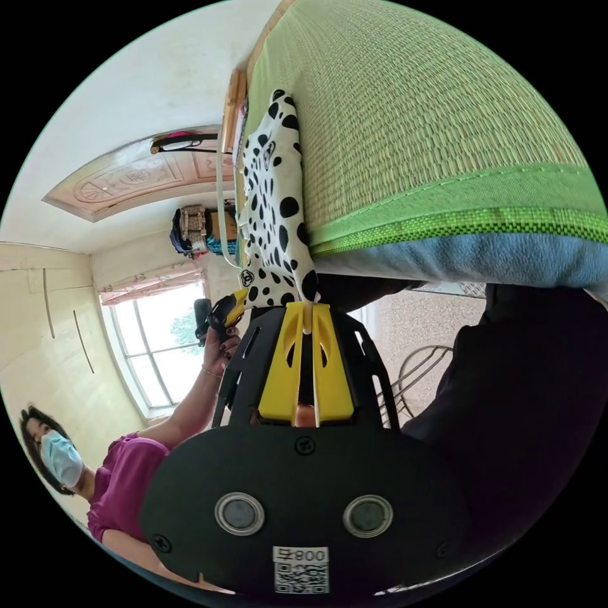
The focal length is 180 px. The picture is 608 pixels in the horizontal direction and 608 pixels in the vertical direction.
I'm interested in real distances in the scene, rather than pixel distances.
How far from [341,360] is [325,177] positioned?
174mm

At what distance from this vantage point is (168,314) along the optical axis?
2559 millimetres

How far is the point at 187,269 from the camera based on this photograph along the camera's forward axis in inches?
92.92

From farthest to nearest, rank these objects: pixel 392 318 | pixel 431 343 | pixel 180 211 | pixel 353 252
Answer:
1. pixel 180 211
2. pixel 392 318
3. pixel 431 343
4. pixel 353 252

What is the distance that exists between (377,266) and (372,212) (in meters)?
0.065

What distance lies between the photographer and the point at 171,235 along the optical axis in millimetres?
1741

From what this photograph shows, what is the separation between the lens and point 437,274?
122 mm

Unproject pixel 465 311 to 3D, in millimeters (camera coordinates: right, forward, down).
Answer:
(660, 566, 6)

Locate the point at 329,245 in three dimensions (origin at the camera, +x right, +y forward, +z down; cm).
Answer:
(2.3, 17.4, -6.6)

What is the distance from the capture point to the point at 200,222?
5.688 feet

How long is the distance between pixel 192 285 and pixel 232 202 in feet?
5.101

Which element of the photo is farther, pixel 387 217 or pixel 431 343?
pixel 431 343

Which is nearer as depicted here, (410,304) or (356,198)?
(356,198)

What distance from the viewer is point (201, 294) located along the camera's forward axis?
2.628 meters

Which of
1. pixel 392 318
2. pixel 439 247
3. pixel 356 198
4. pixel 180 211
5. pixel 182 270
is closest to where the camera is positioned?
pixel 439 247

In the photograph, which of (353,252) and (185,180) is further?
(185,180)

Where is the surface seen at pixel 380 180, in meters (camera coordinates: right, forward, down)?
(0.050, 0.096, -0.088)

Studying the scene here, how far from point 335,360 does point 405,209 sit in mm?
95

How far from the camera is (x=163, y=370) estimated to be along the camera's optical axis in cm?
268.5

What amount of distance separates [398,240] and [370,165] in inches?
2.40

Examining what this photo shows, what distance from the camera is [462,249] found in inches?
3.09

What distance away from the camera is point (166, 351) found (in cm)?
266.8

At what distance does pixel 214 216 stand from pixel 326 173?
2341 mm
